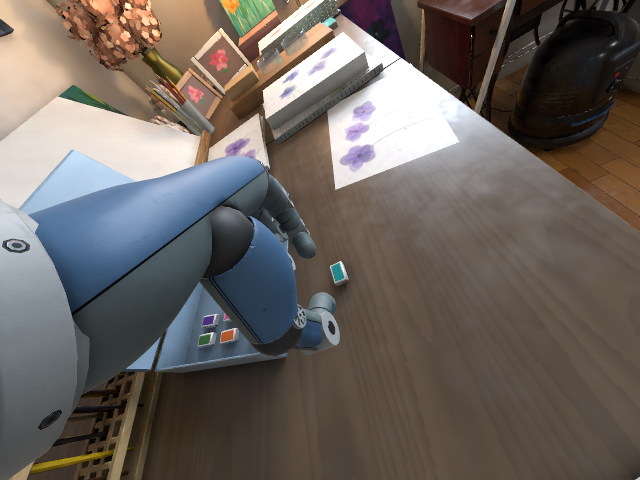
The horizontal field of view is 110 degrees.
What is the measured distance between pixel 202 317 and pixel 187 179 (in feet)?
1.21

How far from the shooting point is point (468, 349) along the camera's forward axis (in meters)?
0.22

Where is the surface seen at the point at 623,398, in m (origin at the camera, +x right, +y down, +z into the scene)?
(0.220, 0.115, 0.164)

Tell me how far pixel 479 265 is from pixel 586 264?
0.08 metres

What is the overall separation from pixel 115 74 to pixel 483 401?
5.922 ft

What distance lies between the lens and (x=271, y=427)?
26.4 centimetres

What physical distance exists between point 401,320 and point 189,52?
162.7 centimetres

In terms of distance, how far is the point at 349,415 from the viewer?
234 millimetres

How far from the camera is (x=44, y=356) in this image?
5.1 centimetres

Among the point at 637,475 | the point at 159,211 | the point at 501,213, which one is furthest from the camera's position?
the point at 501,213

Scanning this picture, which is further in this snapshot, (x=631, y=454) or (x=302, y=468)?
(x=302, y=468)

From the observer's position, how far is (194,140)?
815mm

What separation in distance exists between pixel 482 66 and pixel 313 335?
1.36 m

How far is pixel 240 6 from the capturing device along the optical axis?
1.04 metres

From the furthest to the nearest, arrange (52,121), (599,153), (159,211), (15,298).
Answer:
(599,153), (52,121), (159,211), (15,298)

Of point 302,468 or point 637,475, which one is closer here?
point 637,475

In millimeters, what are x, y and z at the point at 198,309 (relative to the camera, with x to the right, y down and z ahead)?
(-224, 128, 415)

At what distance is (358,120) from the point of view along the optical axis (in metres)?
0.47

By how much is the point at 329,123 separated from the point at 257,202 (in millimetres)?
436

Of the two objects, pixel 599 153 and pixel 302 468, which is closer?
pixel 302 468

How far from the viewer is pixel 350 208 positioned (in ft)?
1.21

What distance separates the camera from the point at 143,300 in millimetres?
70

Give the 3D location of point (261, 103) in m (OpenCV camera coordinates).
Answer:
(-0.201, -0.468, 0.774)
